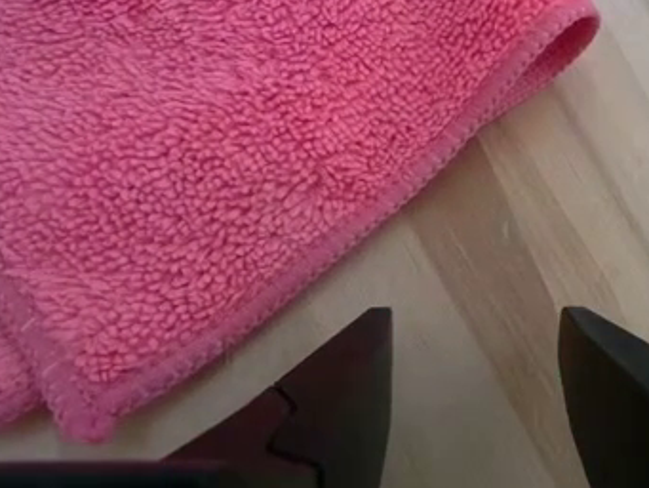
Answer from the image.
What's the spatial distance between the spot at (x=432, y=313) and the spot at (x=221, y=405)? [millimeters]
approx. 41 mm

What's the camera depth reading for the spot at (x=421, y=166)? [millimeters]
approx. 123 mm

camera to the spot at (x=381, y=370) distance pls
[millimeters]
approx. 88 mm

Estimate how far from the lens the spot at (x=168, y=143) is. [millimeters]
approx. 119 mm

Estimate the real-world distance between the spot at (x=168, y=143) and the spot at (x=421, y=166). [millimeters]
approx. 48 mm

